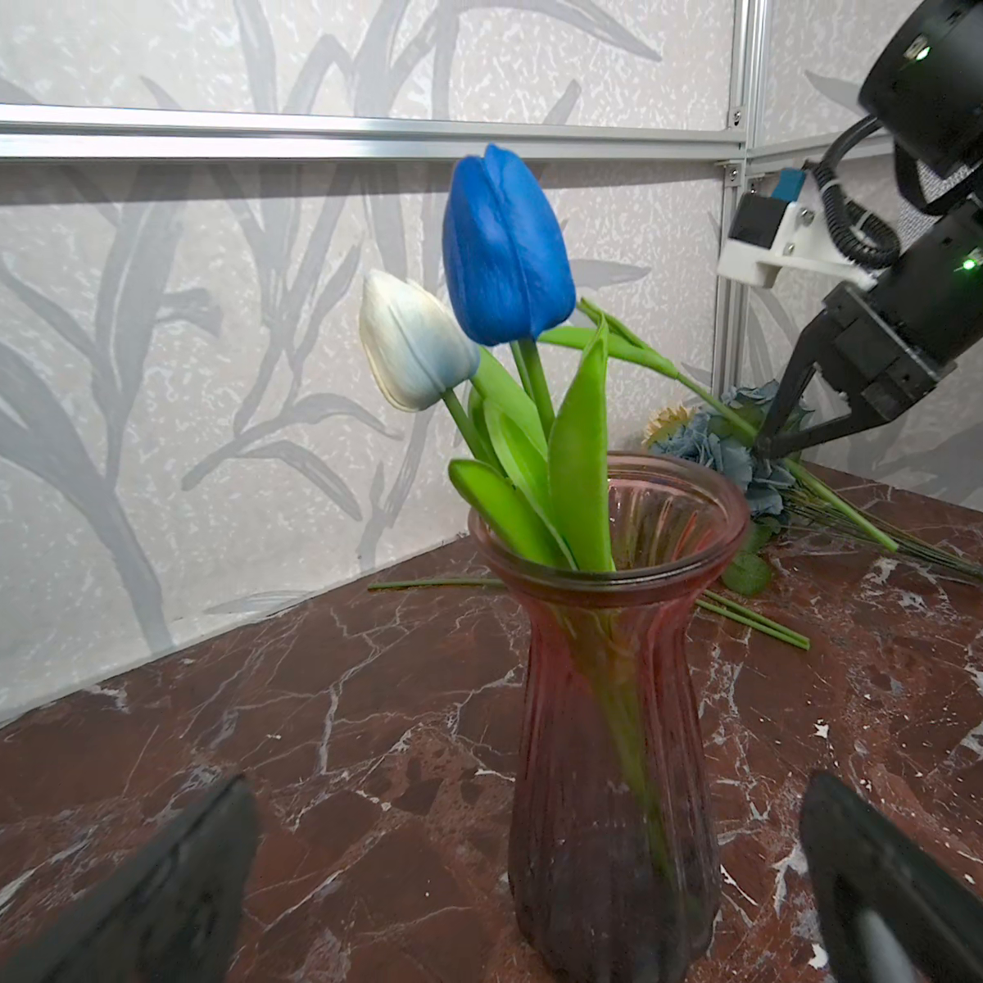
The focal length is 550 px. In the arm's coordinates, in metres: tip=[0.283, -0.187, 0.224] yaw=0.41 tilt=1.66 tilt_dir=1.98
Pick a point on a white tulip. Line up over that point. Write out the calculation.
White tulip: at (411, 349)
Going straight down, the gripper lands: below the image
Gap right in the image ≈ -0.033 m
Gap up in the image ≈ 0.109 m
Image right, in the arm's axes = (cos(yaw), sin(yaw)) = (cos(0.41), sin(0.41)) = (0.917, 0.399)
Image up, in the arm's axes = (-sin(yaw), cos(yaw)) = (-0.399, 0.917)
Move = gap right × image right + gap up × image up = -0.033 × (0.917, 0.399) + 0.109 × (-0.399, 0.917) = (-0.074, 0.087) m
Target = tip + move = (0.283, -0.187) + (-0.074, 0.087) = (0.209, -0.100) m
Length of the move = √((-0.074)² + 0.087²) = 0.114 m
Lined up before moving (within 0.02 m)? 0.114 ≥ 0.02, so no
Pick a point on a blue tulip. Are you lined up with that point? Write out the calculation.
Blue tulip: at (505, 248)
Going straight down, the gripper lands: below the image
Gap right in the image ≈ 0.002 m
Gap up in the image ≈ 0.059 m
Image right, in the arm's axes = (cos(yaw), sin(yaw)) = (cos(0.41), sin(0.41)) = (0.917, 0.399)
Image up, in the arm's axes = (-sin(yaw), cos(yaw)) = (-0.399, 0.917)
Move = gap right × image right + gap up × image up = 0.002 × (0.917, 0.399) + 0.059 × (-0.399, 0.917) = (-0.022, 0.055) m
Target = tip + move = (0.283, -0.187) + (-0.022, 0.055) = (0.261, -0.132) m
Length of the move = √((-0.022)² + 0.055²) = 0.059 m
Lined up (within 0.02 m)? 0.059 ≥ 0.02, so no
